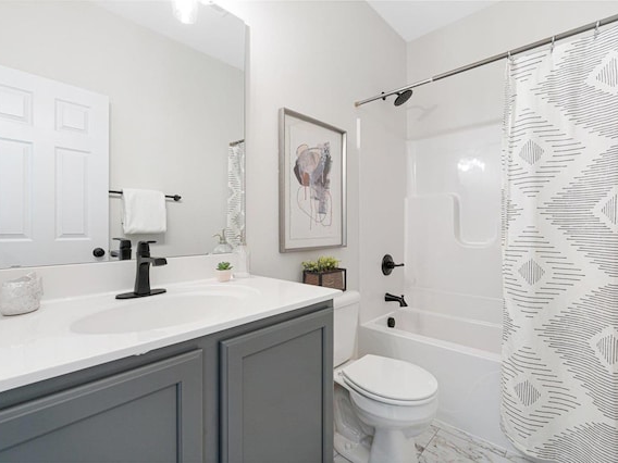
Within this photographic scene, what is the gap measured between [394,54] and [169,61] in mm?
1885

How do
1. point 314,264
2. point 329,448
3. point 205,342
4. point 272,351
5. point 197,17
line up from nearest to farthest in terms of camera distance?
point 205,342 → point 272,351 → point 329,448 → point 197,17 → point 314,264

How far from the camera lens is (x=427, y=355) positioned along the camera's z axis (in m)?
1.74

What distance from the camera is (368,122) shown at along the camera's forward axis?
7.03ft

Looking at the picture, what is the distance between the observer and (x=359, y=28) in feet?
6.79

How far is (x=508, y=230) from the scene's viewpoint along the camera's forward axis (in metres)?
1.40

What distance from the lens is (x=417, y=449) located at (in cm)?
154

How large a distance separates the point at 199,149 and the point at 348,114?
1.08 m

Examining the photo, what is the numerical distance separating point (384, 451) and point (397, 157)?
6.41 feet

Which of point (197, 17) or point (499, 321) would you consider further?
point (499, 321)

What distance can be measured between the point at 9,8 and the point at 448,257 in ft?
8.23

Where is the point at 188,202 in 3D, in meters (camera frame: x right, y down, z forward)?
(-0.48, -0.12, 1.25)

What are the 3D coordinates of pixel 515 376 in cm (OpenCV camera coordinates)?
(91, 64, 136)

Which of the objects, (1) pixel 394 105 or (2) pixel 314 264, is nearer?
(2) pixel 314 264

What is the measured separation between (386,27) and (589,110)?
164 centimetres

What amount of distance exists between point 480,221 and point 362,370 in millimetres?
1452

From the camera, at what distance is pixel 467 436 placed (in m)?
1.62

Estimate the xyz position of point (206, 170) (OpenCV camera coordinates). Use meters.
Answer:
(-0.43, -0.26, 1.31)

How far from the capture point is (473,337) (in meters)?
2.14

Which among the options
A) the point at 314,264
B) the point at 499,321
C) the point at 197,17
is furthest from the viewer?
the point at 499,321

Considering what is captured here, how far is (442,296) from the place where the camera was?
2359 millimetres

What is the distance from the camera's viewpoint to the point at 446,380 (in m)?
1.69
